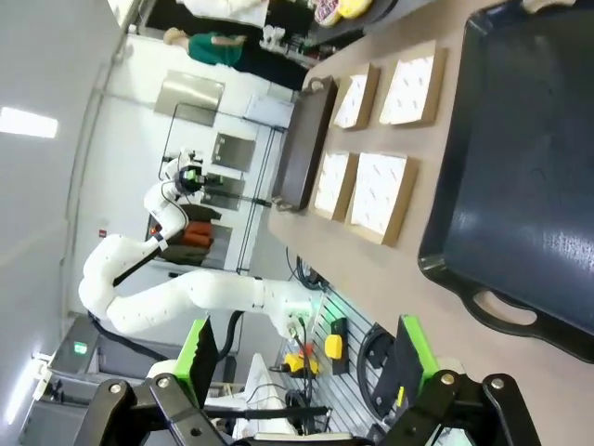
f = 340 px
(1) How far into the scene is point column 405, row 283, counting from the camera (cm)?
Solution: 47.6 centimeters.
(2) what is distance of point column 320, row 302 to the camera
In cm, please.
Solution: 99.7 centimeters.
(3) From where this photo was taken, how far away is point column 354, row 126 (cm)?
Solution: 69.2 centimeters.
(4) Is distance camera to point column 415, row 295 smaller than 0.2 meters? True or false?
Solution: False.
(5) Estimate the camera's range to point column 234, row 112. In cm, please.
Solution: 389.5 centimeters.
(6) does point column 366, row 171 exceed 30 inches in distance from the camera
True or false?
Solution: False.
